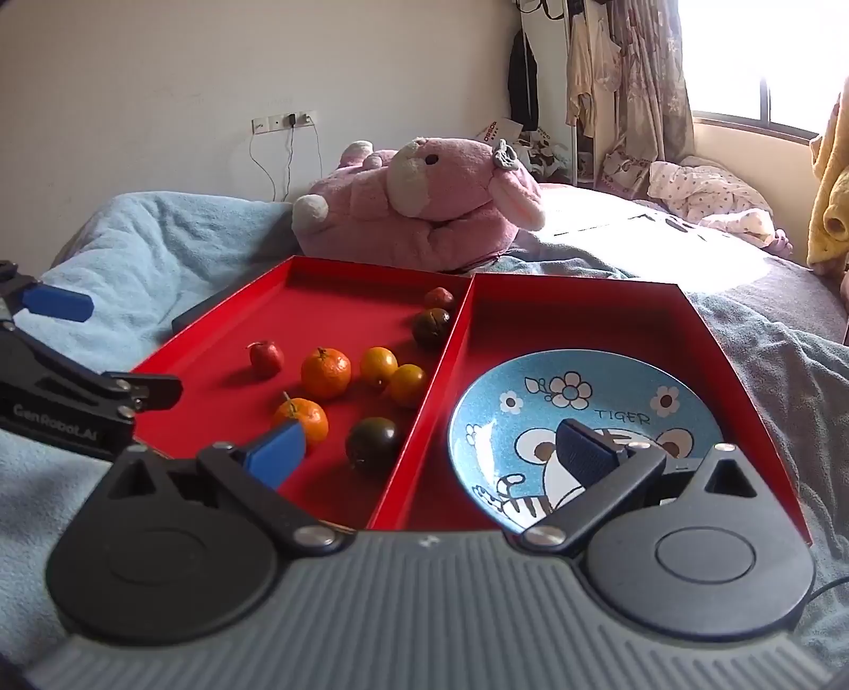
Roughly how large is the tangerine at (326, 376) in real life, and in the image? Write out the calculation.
True size ≈ 4.0 cm
Edges: (326, 348), (326, 399)
Apparent size = 399 - 348 = 51 px
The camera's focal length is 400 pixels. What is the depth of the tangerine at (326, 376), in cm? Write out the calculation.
Depth = focal length × true size / apparent size = 400 × 4.0 / 51 = 31.4 cm
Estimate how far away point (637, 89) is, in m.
1.72
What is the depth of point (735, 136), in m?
1.38
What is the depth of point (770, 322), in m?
0.32
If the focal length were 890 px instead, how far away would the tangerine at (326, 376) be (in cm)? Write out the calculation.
Depth = focal length × true size / apparent size = 890 × 4.0 / 51 = 69.8 cm
